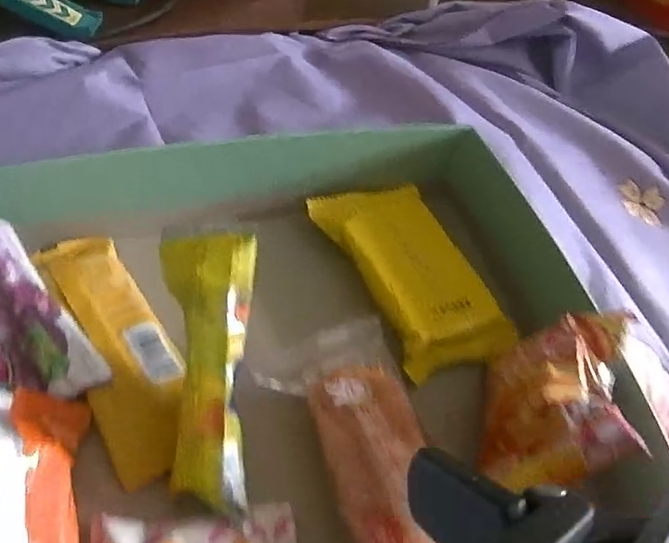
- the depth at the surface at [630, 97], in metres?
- 0.523 m.
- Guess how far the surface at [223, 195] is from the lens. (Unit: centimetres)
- 34.0 cm.
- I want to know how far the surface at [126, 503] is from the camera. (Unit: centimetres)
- 24.2 cm.
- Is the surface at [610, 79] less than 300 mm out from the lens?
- No.
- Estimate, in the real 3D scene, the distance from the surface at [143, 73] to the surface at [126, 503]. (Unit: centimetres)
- 30.3 cm.
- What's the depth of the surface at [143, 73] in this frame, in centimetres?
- 42.7 cm.
